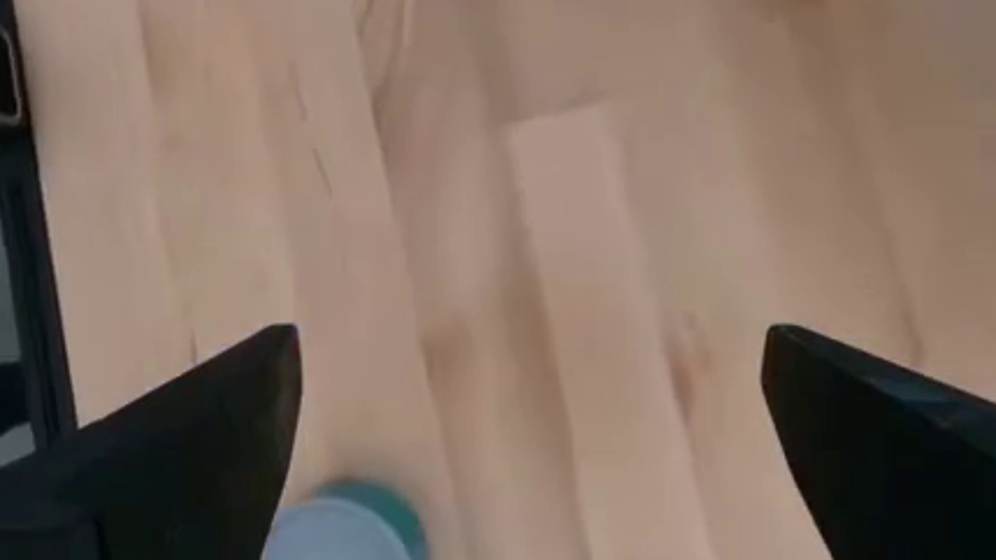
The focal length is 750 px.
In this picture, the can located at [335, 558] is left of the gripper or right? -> Left.
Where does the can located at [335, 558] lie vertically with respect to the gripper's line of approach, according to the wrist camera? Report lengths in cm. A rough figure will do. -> 14 cm down.
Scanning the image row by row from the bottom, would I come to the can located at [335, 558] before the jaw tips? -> Yes.
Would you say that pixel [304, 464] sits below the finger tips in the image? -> Yes.
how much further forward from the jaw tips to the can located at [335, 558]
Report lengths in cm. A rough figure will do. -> 10 cm.
